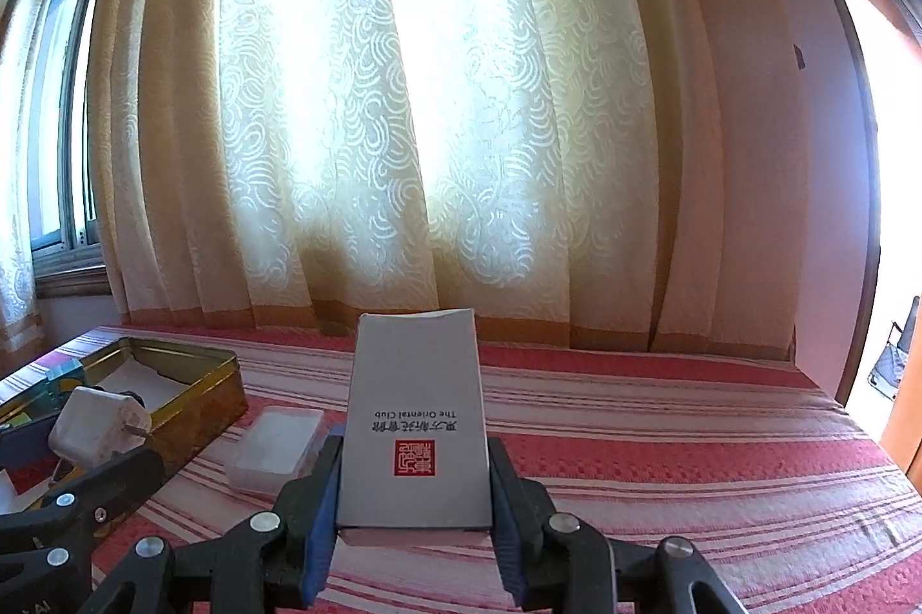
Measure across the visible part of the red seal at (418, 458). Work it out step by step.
Actual size ~ 1.1 cm
Opposite edges: (394, 458), (434, 458)
Apparent size = 434 - 394 = 40 px
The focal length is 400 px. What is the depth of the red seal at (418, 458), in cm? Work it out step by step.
Distance from the camera = focal length * actual size / apparent size = 400 * 1.1 / 40 = 11.0 cm
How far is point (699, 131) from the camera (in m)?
0.287
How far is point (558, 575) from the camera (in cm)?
6.5
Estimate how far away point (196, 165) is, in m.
0.420
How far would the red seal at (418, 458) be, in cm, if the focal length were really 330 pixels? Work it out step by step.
Distance from the camera = focal length * actual size / apparent size = 330 * 1.1 / 40 = 9.1 cm
